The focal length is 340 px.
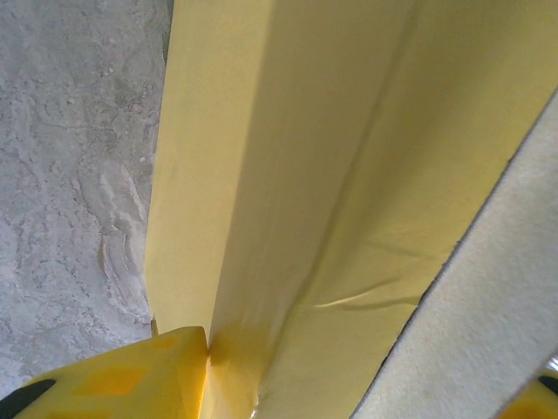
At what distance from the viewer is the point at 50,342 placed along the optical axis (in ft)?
0.617

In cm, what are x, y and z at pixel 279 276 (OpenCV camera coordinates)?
(-0.1, 1.4, 7.1)

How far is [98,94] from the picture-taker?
0.138m

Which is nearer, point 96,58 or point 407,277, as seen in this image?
point 407,277

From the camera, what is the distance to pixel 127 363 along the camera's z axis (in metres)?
0.070

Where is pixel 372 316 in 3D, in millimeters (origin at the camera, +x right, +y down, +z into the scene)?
(17, 20, 64)

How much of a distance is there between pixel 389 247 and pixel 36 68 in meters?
0.138

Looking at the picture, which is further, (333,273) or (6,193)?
(6,193)

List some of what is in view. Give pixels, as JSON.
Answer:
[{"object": "box", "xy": [331, 175]}]

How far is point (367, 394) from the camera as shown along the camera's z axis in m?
0.073

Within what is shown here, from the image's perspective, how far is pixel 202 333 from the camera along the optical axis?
0.091 metres

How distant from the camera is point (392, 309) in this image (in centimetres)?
6.4

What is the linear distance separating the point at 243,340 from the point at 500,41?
73 mm

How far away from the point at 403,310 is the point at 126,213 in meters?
0.149

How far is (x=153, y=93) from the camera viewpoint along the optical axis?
149 mm

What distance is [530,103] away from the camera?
49mm

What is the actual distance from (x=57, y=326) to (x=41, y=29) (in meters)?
0.149
